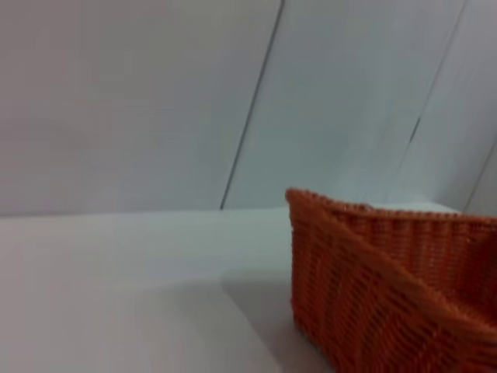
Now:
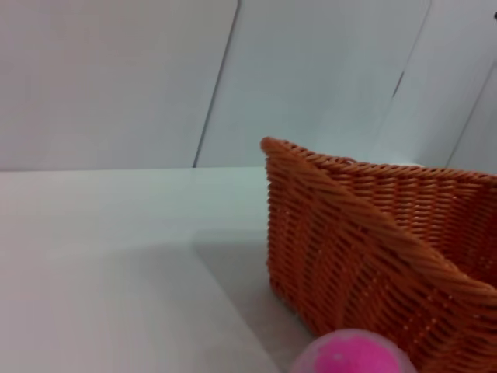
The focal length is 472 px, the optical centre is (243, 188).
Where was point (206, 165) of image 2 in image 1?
[232, 206]
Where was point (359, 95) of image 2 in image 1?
[376, 140]
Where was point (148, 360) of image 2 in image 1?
out of view
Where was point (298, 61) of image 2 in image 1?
[318, 111]
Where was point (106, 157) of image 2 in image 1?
[143, 202]
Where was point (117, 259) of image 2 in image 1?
[155, 295]
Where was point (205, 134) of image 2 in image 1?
[232, 179]
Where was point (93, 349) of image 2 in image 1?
out of view
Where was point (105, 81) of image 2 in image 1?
[144, 135]
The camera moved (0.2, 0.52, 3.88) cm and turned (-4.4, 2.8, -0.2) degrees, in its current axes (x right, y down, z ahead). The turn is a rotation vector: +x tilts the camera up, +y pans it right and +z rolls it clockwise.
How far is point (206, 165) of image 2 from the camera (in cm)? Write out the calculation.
Match in image 1: (232, 206)
Lens distortion: small
With the camera's turn undone = (232, 206) rotated by (4.4, -2.8, 0.2) degrees = (209, 170)
Shift in y = 170 - 165 = 5 px, too small to triangulate
Depth ≈ 53.0 cm
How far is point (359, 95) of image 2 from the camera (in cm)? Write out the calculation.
Match in image 1: (376, 140)
Lens distortion: small
With the camera's turn undone = (376, 140) rotated by (4.4, -2.8, 0.2) degrees = (353, 104)
Shift in y = 104 - 95 = 9 px, too small to triangulate
Depth ≈ 61.2 cm
